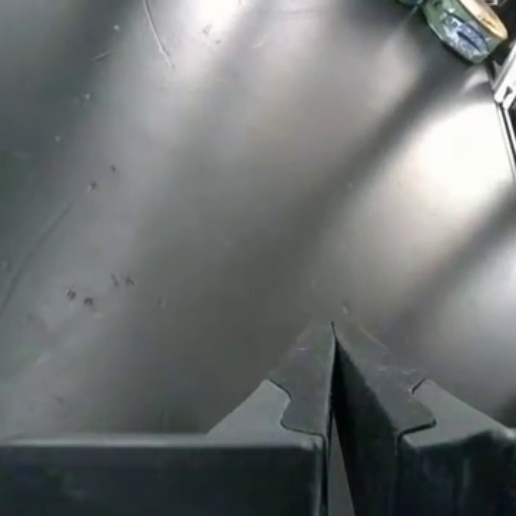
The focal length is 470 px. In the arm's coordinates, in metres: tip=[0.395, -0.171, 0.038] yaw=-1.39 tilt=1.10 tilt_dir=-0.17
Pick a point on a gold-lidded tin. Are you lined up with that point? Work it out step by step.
Gold-lidded tin: pixel (463, 20)
Going straight down, the gripper lands at: (244, 400)
Offset right in the picture ≈ 0.178 m
Offset up in the picture ≈ 0.373 m
Picture right, in the arm's axes = (cos(yaw), sin(yaw)) = (cos(-1.39), sin(-1.39)) = (0.180, -0.984)
Picture up, in the arm's axes = (-sin(yaw), cos(yaw)) = (0.984, 0.180)
Move = offset right · picture right + offset up · picture up = 0.178 · (0.180, -0.984) + 0.373 · (0.984, 0.180) = (0.399, -0.108) m
Target = tip + move = (0.395, -0.171) + (0.399, -0.108) = (0.794, -0.279) m
Distance to move = √(0.399² + (-0.108)²) = 0.413 m
Lined up (within 0.02 m)? 0.413 ≥ 0.02, so no
